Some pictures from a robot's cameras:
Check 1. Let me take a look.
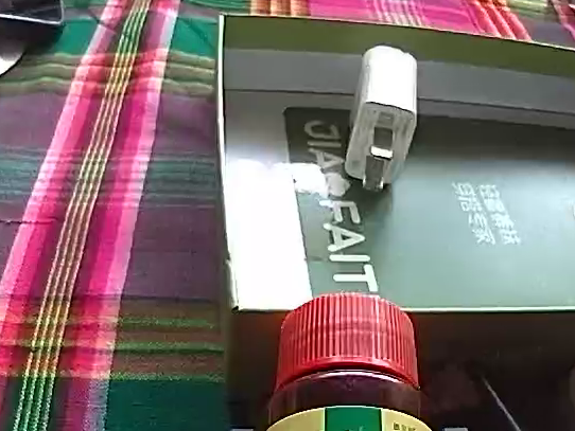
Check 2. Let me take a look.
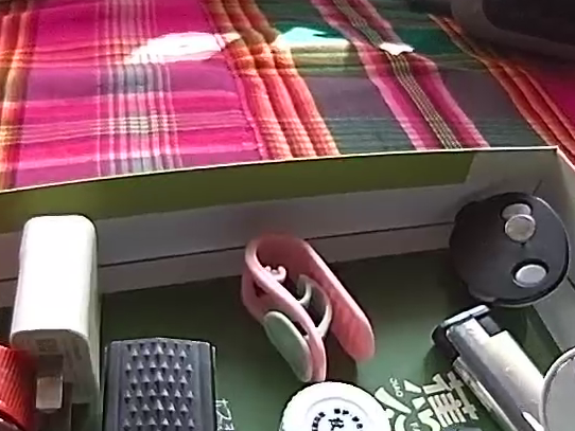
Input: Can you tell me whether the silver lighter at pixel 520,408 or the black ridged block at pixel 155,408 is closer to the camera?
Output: the black ridged block
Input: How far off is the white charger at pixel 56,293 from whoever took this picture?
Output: 14.8 centimetres
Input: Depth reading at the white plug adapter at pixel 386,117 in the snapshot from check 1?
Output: 21.1 centimetres
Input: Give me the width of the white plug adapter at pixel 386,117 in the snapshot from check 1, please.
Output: 2.1 centimetres
